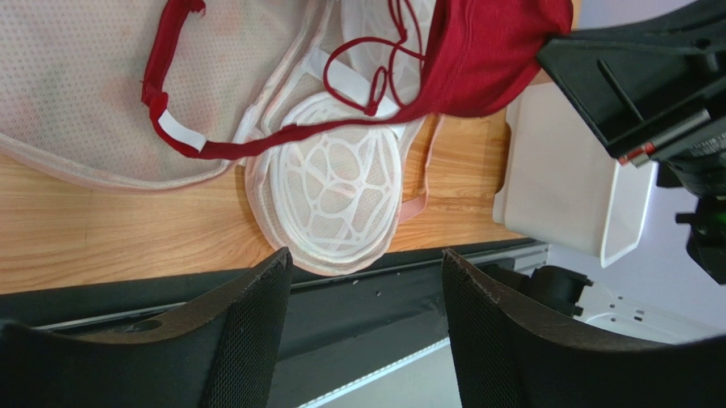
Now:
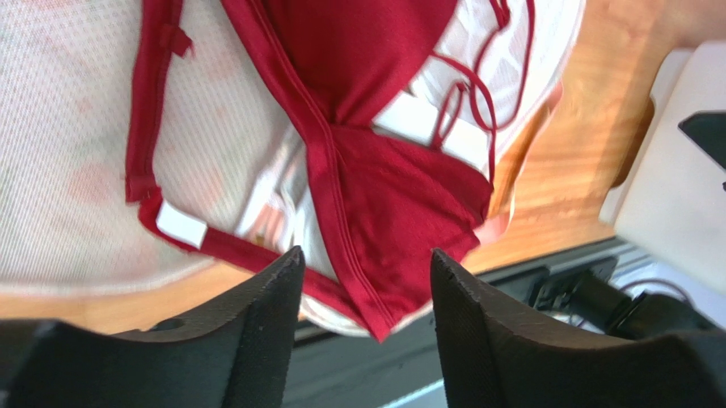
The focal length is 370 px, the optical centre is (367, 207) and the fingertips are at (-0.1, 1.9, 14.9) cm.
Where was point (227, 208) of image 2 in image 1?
[219, 134]
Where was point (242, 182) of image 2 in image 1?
[232, 115]
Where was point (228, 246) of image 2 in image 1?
[223, 156]
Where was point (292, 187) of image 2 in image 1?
[270, 124]
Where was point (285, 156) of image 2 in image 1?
[265, 99]
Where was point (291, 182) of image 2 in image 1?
[269, 120]
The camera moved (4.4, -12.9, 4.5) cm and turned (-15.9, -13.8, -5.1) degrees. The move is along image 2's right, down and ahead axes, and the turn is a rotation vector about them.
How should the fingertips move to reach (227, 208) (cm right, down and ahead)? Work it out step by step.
Match in image 1: (219, 134)
Lens distortion: small
Without the rotation = (219, 134) rotated by (15.9, 13.8, 5.1) degrees = (318, 17)
Shift in y = 17 − 208 = -191 px
Pixels from centre = 17 − 207 = -190 px
Depth = (focal length × move down − pixels from centre × move ahead) ÷ shift = (370 × (-12.9) − (-190) × 4.5) ÷ (-191) = (-4773 − (-855)) ÷ (-191) = -3918 ÷ (-191) = 20.5 cm
Right of the camera ≈ -7.9 cm
Down from the camera ≈ 0.1 cm
Offset = (right, down, depth) − fingertips = (-7.9, 0.1, 20.5) − (-0.1, 1.9, 14.9) = (-7.8, -1.8, 5.6) cm
If I closed now, would that point be between the fingertips? no
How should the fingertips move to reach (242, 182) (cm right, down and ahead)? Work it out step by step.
Match in image 1: (232, 115)
Lens distortion: small
Without the rotation = (232, 115) rotated by (15.9, 13.8, 5.1) degrees = (331, -5)
Shift in y = -5 − 182 = -187 px
Pixels from centre = -5 − 207 = -212 px
Depth = (focal length × move down − pixels from centre × move ahead) ÷ shift = (370 × (-12.9) − (-212) × 4.5) ÷ (-187) = (-4773 − (-954)) ÷ (-187) = -3819 ÷ (-187) = 20.4 cm
Right of the camera = (x − centre x) × depth ÷ focal length = (242 − 367) × 20.4 ÷ 370 = -6.9 cm
Down from the camera = (y − centre y) × depth ÷ focal length = (182 − 207) × 20.4 ÷ 370 = -1.4 cm
Offset = (right, down, depth) − fingertips = (-6.9, -1.4, 20.4) − (-0.1, 1.9, 14.9) = (-6.8, -3.3, 5.5) cm
If I closed now, would that point be between the fingertips? no
